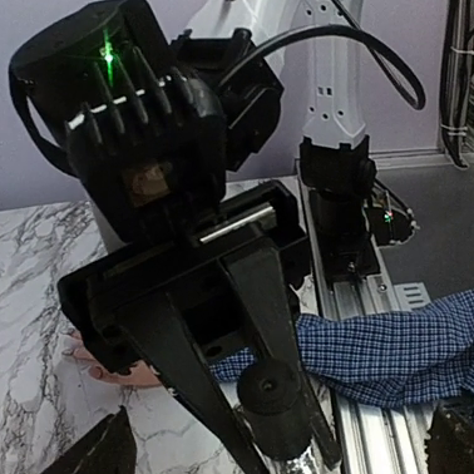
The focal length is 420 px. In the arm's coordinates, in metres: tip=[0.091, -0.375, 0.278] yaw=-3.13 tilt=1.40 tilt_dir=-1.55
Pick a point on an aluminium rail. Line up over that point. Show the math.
Aluminium rail: at (369, 437)
Where the gripper would land: (280, 439)
Gap right in the picture ≈ 0.062 m
Gap up in the picture ≈ 0.122 m
Picture right, in the arm's axes = (cos(yaw), sin(yaw)) = (cos(-3.13), sin(-3.13)) = (-1.000, -0.012)
Picture up, in the arm's axes = (-sin(yaw), cos(yaw)) = (0.012, -1.000)
Move = gap right × picture right + gap up × picture up = 0.062 × (-1.000, -0.012) + 0.122 × (0.012, -1.000) = (-0.061, -0.123) m
New position = tip + move = (0.091, -0.375) + (-0.061, -0.123) = (0.030, -0.498) m
Length of the move = √((-0.061)² + (-0.123)²) = 0.137 m
Lined up before moving (within 0.02 m)? 0.137 ≥ 0.02, so no
